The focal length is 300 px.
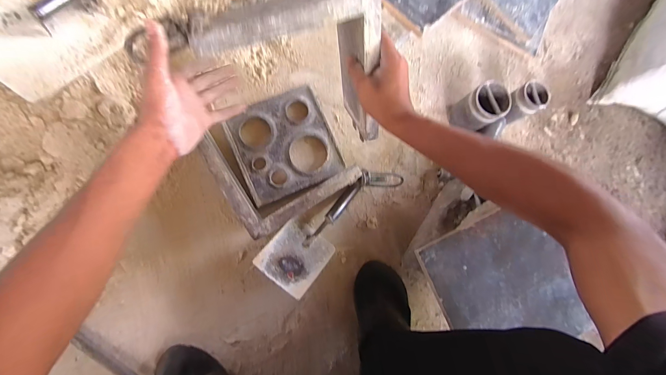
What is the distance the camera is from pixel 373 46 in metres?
0.40

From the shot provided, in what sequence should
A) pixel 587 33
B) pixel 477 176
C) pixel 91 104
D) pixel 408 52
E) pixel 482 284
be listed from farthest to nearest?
pixel 587 33 → pixel 408 52 → pixel 91 104 → pixel 482 284 → pixel 477 176

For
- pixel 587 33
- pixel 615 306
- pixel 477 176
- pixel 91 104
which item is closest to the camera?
pixel 615 306

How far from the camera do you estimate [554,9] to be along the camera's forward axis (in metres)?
0.76

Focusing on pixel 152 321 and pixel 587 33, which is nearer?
pixel 152 321

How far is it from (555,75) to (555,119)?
111 mm

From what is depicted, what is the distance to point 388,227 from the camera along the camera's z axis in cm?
63.9

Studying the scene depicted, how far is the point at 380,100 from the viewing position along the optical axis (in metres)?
0.40

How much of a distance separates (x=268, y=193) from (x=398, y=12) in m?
0.46

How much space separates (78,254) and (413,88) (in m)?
0.65

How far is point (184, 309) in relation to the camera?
1.860 ft

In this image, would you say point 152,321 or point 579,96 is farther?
point 579,96

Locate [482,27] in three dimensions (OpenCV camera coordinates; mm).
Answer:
(352, -375, 710)

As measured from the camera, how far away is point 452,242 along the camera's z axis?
1.576 ft

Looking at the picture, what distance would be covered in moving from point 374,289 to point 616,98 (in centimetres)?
73.0

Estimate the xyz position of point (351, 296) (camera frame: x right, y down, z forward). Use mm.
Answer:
(38, 219, 610)

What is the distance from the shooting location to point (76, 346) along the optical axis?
50.7 cm

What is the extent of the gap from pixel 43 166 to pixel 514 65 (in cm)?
99.7

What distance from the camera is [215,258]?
1.927 feet

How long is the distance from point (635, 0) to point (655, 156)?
0.41 meters

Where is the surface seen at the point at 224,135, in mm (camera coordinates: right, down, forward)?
(-213, -102, 594)

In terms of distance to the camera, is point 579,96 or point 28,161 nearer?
point 28,161

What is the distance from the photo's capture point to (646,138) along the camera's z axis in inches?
29.59
